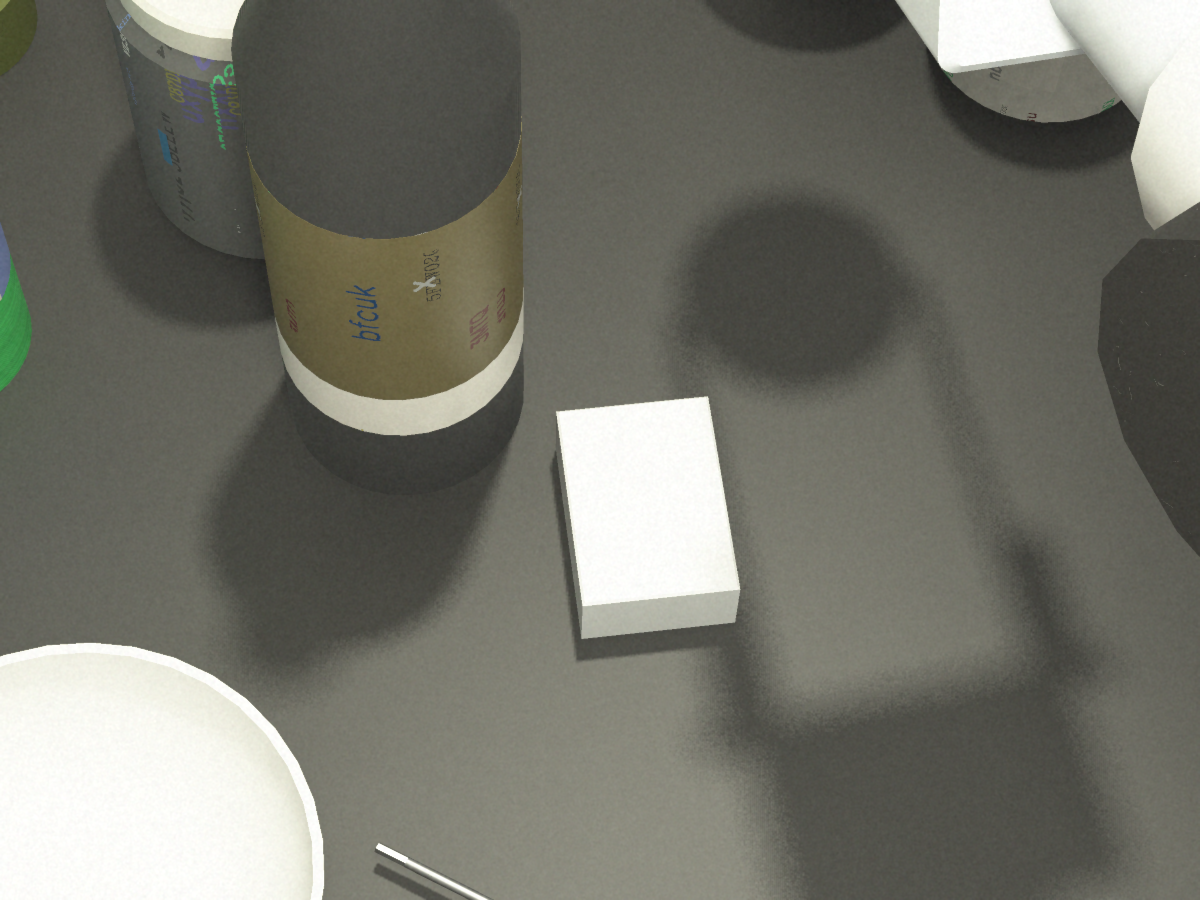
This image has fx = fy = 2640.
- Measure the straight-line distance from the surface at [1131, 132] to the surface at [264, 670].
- I'd say 35.2 cm.
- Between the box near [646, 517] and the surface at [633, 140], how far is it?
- ~16.0 cm
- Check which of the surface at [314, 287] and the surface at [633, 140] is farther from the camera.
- Farther: the surface at [633, 140]
